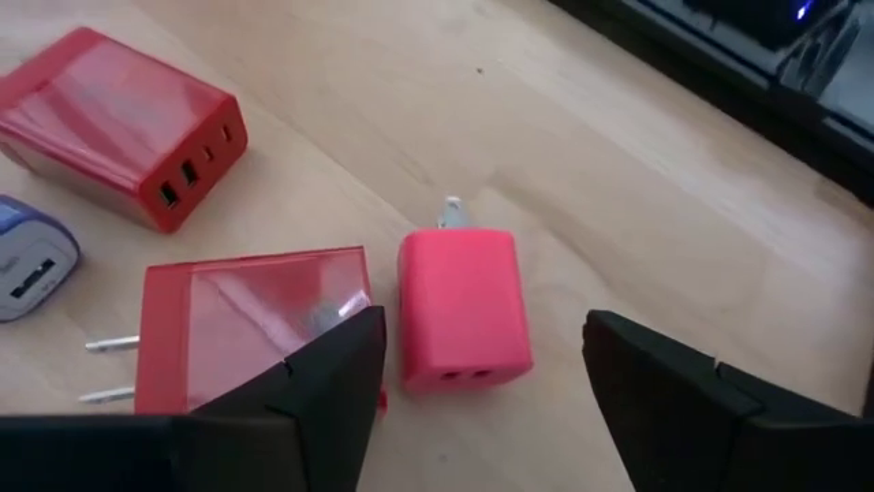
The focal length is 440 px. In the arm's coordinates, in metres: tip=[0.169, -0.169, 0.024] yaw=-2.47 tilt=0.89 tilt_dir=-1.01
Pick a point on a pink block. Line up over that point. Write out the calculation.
Pink block: at (459, 313)
Where the gripper would land: (481, 324)
Error right in the picture: about -0.005 m
Error up in the picture: about 0.003 m
Picture right, in the arm's axes = (cos(yaw), sin(yaw)) = (cos(-2.47), sin(-2.47)) = (-0.783, -0.622)
Picture up, in the arm's axes = (-sin(yaw), cos(yaw)) = (0.622, -0.783)
Move = error right * picture right + error up * picture up = -0.005 * (-0.783, -0.622) + 0.003 * (0.622, -0.783) = (0.006, 0.001) m
New position = tip + move = (0.169, -0.169) + (0.006, 0.001) = (0.175, -0.168) m
Distance to move = sqrt(0.006^2 + 0.001^2) = 0.006 m
Lined up to begin with (within 0.02 m)? 0.006 < 0.02, so yes
